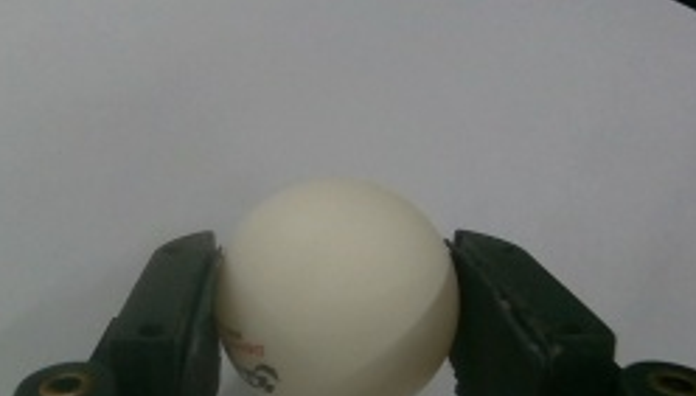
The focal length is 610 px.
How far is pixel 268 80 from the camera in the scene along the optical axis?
19.5 centimetres

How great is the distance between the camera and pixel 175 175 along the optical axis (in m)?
0.16

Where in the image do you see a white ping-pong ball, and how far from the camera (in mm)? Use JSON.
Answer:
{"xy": [335, 296], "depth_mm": 72}

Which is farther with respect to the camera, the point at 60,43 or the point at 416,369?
the point at 60,43

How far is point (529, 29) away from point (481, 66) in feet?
0.12

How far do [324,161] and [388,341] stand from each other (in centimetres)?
10.6

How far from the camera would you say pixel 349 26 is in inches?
8.80

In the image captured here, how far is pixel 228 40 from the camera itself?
202 millimetres

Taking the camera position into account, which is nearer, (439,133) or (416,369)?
(416,369)

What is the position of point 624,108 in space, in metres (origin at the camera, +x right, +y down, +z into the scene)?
(0.096, -0.031, 0.231)

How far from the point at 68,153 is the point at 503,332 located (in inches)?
4.93

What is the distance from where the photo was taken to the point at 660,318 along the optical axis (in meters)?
0.17

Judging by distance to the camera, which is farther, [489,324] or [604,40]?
[604,40]

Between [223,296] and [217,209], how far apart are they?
75 mm

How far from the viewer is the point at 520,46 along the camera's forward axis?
24.2cm

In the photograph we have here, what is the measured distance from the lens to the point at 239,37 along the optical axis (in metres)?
0.20

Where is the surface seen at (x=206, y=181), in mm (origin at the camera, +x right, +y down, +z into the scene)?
(-38, -4, 162)

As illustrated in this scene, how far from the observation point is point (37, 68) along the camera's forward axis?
0.17m
